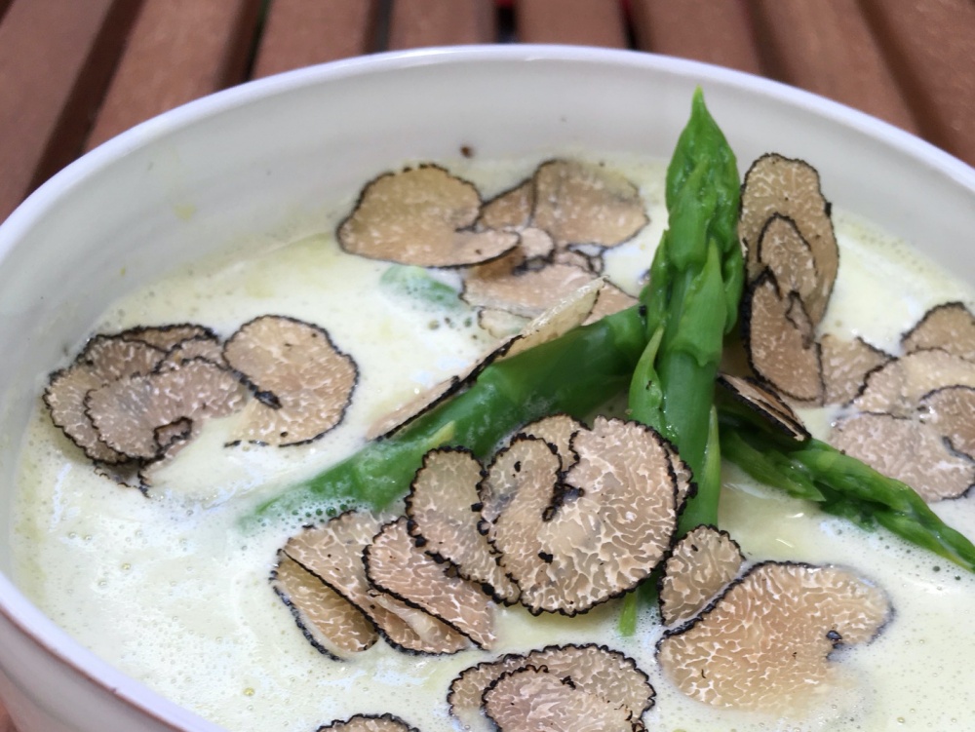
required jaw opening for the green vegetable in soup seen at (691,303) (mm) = 15
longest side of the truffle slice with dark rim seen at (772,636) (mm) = 33
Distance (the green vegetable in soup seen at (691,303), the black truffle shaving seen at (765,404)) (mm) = 20
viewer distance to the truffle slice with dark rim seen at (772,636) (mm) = 225
